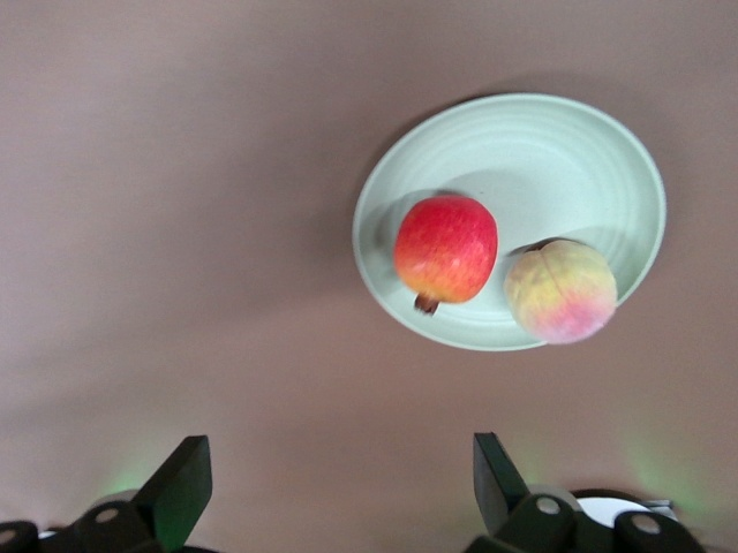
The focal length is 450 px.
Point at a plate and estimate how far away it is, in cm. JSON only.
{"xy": [555, 167], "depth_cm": 32.1}
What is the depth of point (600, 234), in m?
0.35
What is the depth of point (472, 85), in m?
0.30
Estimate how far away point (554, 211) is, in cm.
34.3
